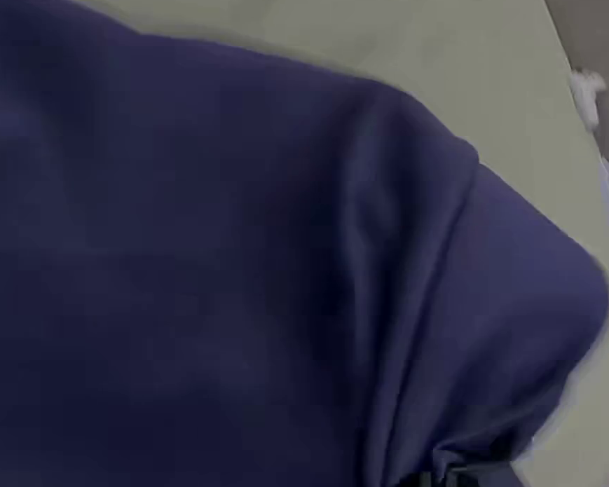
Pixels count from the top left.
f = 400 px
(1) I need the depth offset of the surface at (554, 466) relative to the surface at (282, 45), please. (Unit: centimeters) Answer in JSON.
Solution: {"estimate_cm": 3.6}
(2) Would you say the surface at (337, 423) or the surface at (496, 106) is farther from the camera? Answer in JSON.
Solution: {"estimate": "surface at (496, 106)"}
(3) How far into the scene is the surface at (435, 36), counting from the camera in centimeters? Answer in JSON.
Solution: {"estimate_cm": 28.0}
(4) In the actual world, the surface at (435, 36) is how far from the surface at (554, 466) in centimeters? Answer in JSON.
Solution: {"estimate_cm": 35.1}
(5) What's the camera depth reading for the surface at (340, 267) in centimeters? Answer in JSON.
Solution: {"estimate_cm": 11.8}
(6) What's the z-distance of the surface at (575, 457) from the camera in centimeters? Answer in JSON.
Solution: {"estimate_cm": 23.8}
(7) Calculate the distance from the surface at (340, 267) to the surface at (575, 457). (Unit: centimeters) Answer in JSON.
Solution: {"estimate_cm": 29.0}
